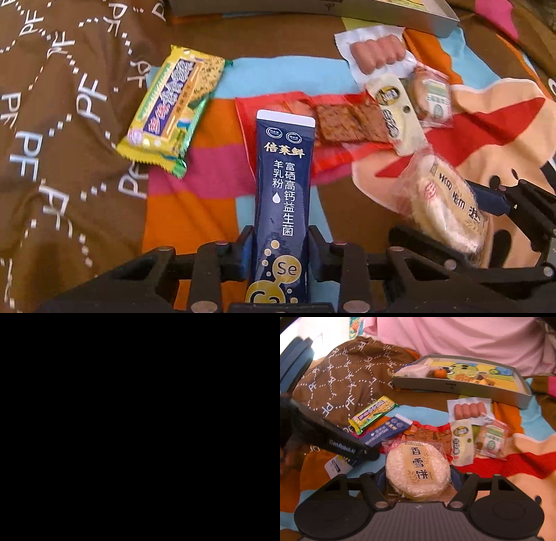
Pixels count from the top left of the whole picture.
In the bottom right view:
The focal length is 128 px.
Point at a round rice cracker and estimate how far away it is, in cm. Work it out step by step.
Pixel: (418, 468)
Edges: (385, 469), (449, 470)
Size in the image = sqrt((449 - 385)^2 + (470 - 469)^2) = 64 px
Physical size: about 6.2 cm
Depth = focal length * physical size / size in the image = 128 * 6.2 / 64 = 12.4 cm
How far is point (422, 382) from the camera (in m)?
0.29
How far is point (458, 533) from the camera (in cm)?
3.7
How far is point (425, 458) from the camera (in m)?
0.13
